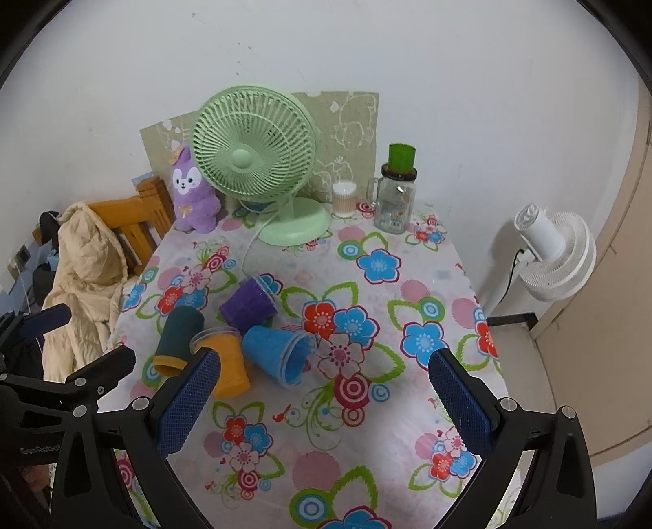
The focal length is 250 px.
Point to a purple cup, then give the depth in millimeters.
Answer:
(249,307), 346 millimeters

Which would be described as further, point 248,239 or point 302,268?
point 248,239

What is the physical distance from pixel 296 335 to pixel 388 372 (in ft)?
0.459

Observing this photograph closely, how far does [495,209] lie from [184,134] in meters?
0.893

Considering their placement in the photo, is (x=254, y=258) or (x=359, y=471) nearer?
(x=359, y=471)

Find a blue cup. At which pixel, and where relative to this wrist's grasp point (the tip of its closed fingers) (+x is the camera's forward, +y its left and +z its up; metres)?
[281,350], offset (0.155, 0.051, -0.049)

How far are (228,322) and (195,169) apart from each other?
0.381 m

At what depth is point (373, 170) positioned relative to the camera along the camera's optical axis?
1.863 feet

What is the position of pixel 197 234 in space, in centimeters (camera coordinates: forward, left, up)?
(56.7, 31.8, 10.8)

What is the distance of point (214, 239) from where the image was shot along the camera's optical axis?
21.67 inches

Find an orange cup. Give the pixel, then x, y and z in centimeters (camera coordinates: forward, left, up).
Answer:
(228,362), at (28.6, 11.9, -10.6)

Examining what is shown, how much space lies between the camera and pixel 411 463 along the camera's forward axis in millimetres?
234

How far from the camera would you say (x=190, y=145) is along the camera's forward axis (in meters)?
0.340

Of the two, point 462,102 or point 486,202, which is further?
point 486,202

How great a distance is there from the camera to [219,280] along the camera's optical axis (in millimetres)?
460

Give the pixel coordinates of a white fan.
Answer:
(554, 252)

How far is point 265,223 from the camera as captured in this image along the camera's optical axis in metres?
0.528

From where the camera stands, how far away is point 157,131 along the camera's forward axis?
1.492ft

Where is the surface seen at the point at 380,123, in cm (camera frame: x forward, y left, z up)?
(47.8, -12.7, 34.8)

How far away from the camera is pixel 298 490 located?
220 mm

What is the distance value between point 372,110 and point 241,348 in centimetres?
53.0
